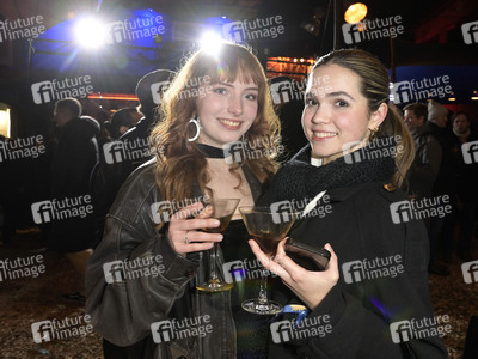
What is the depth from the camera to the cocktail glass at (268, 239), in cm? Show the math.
Edge pixels: (265, 207), (267, 314)
True span parallel to the image plane ≈ 18.0 cm
Span in the image = √((267 − 265)² + (314 − 207)²) = 107 px
Focal length ≈ 360 px
Depth = focal length × true span / span in the image = 360 × 18.0 / 107 = 60.6 cm
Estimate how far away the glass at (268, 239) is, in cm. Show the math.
Edge pixels: (267, 207), (269, 314)
True span parallel to the image plane ≈ 18.0 cm
Span in the image = √((269 − 267)² + (314 − 207)²) = 107 px
Depth = focal length × true span / span in the image = 360 × 18.0 / 107 = 60.6 cm
